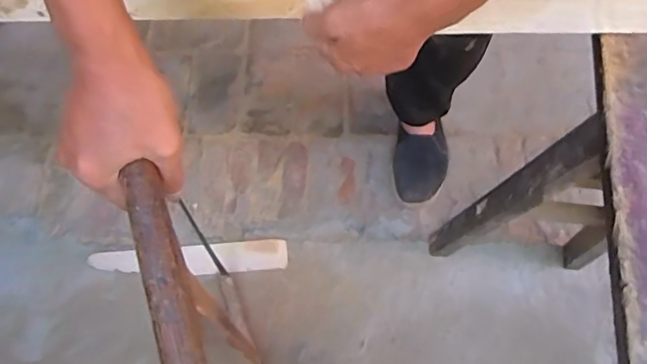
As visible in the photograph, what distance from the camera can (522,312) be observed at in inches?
36.30

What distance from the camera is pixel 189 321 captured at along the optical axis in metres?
0.316

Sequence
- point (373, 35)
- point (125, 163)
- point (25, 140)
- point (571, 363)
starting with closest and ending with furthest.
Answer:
point (125, 163) < point (373, 35) < point (571, 363) < point (25, 140)

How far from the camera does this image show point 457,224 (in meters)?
0.824

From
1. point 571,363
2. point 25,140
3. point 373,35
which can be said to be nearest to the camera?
point 373,35

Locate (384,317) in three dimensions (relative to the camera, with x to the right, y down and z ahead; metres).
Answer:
(0.114, 0.254, 0.927)

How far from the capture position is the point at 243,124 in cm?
109.1

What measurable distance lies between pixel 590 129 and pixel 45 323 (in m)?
0.944

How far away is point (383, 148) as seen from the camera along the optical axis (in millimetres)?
1060

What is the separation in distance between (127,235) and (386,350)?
21.95 inches

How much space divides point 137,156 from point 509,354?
31.37 inches

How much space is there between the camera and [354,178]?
102.5 cm

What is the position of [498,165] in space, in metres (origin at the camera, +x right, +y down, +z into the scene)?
(0.371, -0.034, 1.053)

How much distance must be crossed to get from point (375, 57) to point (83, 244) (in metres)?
0.791

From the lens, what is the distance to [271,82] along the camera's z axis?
1.151 metres

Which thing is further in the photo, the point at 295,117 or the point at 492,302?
the point at 295,117

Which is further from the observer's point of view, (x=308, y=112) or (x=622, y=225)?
(x=308, y=112)

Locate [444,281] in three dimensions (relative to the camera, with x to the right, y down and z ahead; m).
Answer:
(0.231, 0.189, 0.945)

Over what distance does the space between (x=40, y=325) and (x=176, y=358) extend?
770 millimetres

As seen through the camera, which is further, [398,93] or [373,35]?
[398,93]

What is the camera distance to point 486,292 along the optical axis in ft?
3.076

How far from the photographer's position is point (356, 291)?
94.5cm

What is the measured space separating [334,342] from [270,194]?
322 millimetres
